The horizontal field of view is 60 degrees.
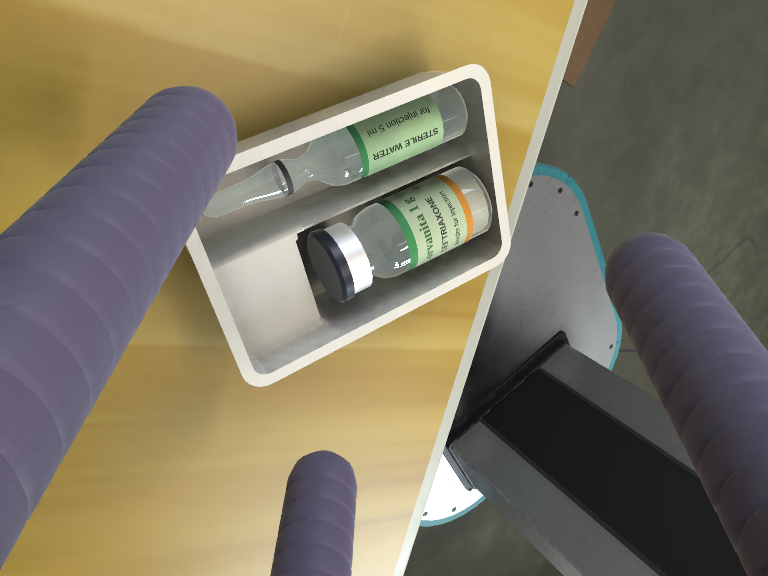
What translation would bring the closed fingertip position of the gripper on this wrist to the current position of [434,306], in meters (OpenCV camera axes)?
(0.016, 0.004, 0.084)

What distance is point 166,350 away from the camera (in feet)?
0.597

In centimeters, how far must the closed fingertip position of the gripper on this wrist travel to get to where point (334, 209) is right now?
4.5

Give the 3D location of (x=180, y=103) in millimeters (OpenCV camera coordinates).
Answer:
(-31, -29, 103)

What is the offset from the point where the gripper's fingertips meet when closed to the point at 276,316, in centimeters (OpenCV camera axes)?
(-3.0, 0.6, 3.8)

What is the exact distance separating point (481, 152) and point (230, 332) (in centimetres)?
8.6

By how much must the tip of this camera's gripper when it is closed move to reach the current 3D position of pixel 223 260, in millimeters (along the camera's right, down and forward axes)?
(-41, -9, 25)

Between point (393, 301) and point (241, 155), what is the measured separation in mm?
65

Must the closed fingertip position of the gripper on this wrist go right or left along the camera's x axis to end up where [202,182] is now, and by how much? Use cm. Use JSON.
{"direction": "left", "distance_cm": 2.7}

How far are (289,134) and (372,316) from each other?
0.059m

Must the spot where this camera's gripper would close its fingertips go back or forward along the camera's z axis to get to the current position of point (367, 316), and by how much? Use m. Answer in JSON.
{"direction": "forward", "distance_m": 0.047}

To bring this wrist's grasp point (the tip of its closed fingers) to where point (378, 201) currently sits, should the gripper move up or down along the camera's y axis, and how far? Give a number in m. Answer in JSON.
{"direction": "up", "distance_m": 0.027}

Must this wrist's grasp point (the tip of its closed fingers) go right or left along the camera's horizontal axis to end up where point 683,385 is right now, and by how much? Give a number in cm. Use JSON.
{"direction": "right", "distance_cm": 4.2}

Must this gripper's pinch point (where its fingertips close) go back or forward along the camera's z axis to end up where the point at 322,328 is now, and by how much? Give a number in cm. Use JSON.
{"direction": "forward", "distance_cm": 4.6}

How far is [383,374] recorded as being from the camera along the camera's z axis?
0.225m

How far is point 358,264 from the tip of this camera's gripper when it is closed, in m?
0.038

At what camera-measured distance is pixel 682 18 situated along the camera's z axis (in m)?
1.283

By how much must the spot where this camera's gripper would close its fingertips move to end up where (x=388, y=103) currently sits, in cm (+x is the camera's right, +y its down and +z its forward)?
(0.0, -4.7, 2.0)

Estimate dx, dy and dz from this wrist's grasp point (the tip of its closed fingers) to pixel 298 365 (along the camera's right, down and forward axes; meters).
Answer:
(-0.024, 0.019, 0.036)

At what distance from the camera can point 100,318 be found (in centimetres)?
6.3
